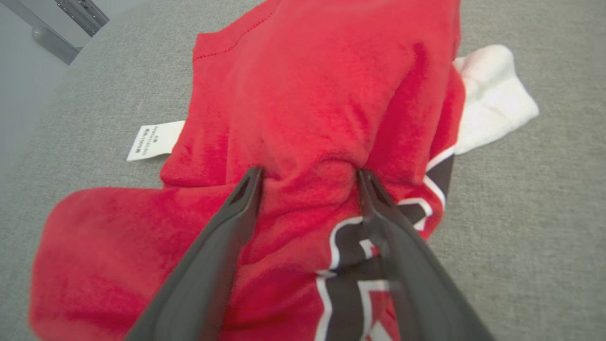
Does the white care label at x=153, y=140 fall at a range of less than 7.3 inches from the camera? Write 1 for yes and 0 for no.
1

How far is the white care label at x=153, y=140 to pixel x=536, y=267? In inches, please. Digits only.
7.3

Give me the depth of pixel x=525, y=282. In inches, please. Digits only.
3.2

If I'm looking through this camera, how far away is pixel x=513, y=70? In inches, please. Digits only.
3.8

